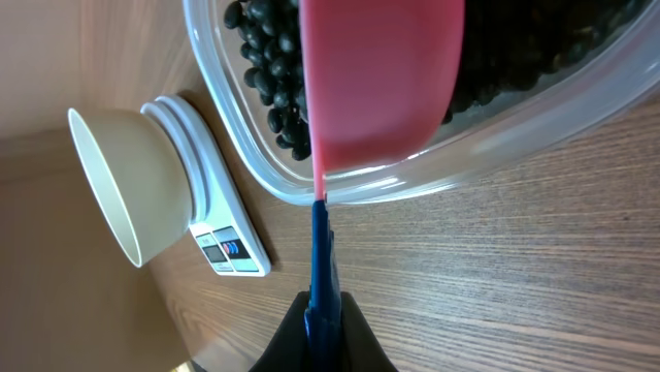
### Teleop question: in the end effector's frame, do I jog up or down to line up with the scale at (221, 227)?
down

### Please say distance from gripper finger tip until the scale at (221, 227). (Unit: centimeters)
28.7 cm

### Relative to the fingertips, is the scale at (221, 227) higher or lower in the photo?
higher

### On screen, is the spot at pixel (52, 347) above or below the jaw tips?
below

